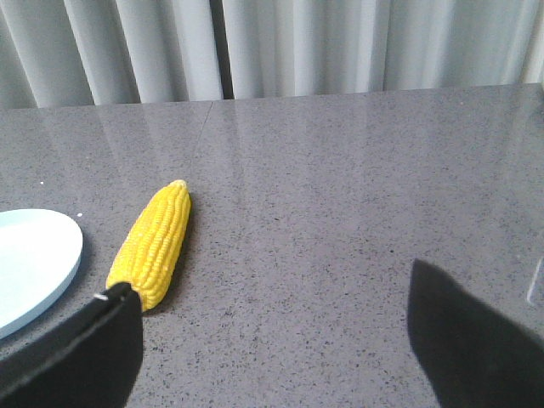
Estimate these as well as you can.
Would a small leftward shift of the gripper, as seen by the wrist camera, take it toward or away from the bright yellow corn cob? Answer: Toward.
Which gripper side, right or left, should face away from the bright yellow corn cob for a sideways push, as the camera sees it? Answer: Right.
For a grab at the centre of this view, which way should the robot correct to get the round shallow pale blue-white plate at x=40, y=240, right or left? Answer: Left.
